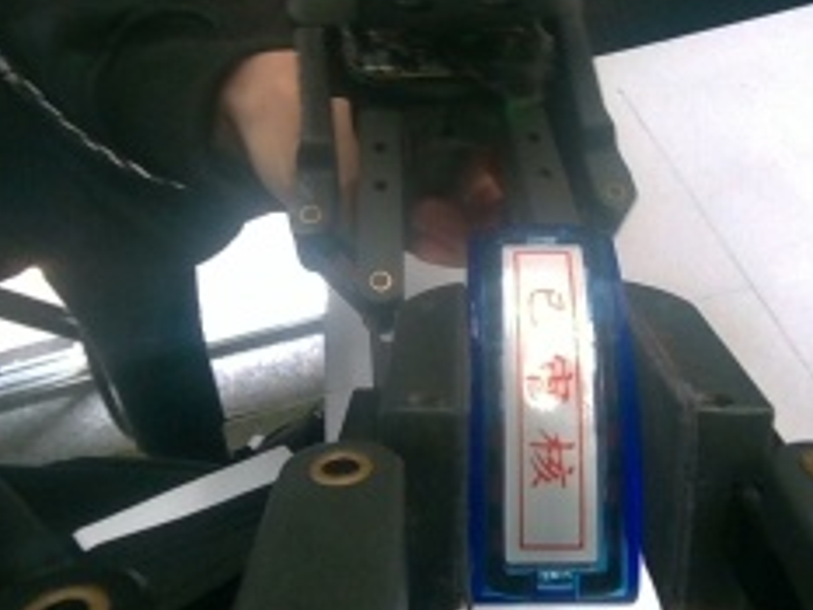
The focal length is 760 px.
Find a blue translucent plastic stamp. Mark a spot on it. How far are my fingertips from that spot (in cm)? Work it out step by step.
Where the fingertips would meet: pixel (533, 349), depth ≈ 11.2 cm
Blue translucent plastic stamp: pixel (553, 461), depth ≈ 8.8 cm
Forward = object depth − fingertip depth = 8.8 − 11.2 = -2.4 cm
Right of the fingertips ≈ 0.0 cm
Down from the fingertips ≈ 1.1 cm
Total distance = √(forward² + right² + down²) = √((-2.4)² + 0.0² + 1.1²) = 2.6 cm
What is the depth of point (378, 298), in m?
0.161
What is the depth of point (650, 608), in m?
0.248
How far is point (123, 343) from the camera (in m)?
0.473
